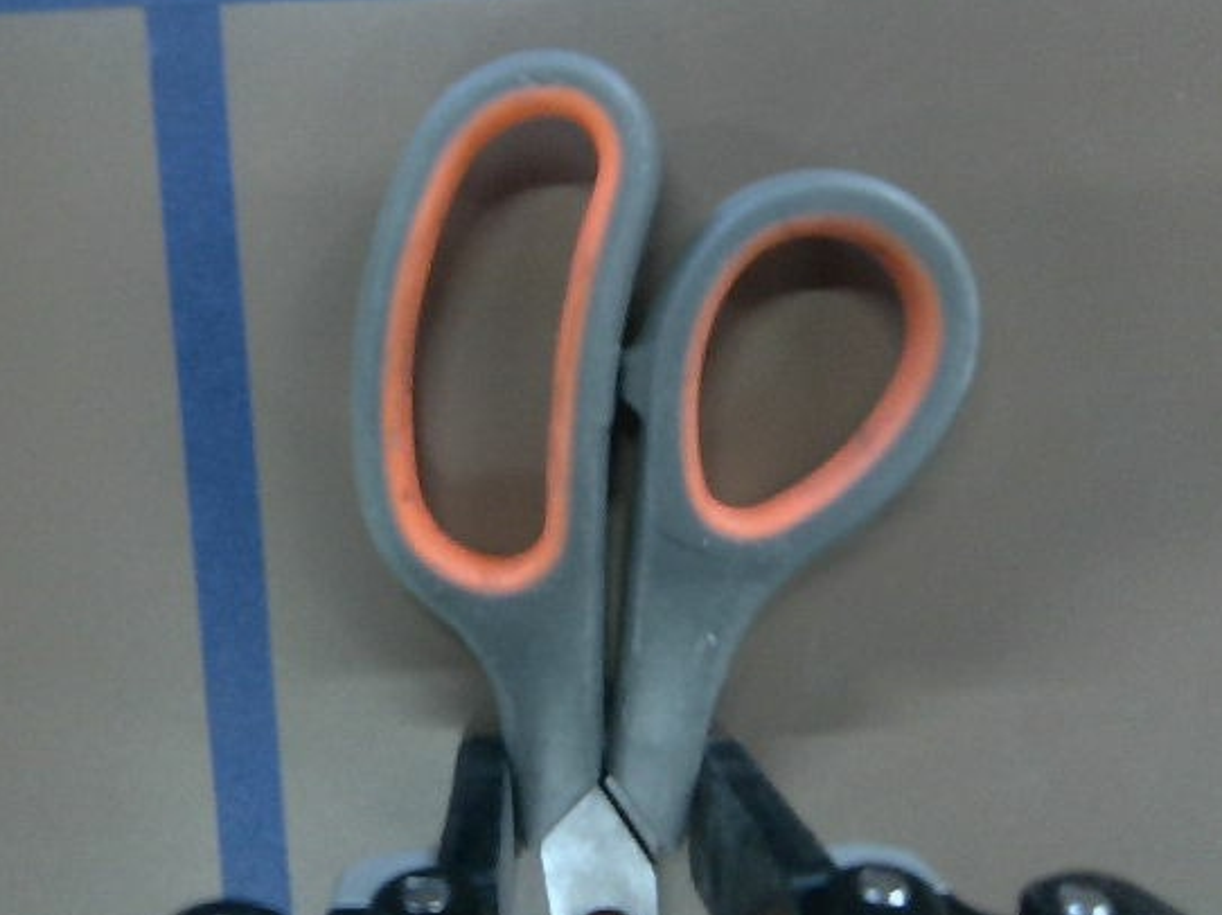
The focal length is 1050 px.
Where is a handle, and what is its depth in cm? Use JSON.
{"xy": [526, 607], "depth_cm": 13.6}
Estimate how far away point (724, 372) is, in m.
0.143
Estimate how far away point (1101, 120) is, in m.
0.138
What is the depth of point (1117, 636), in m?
0.147
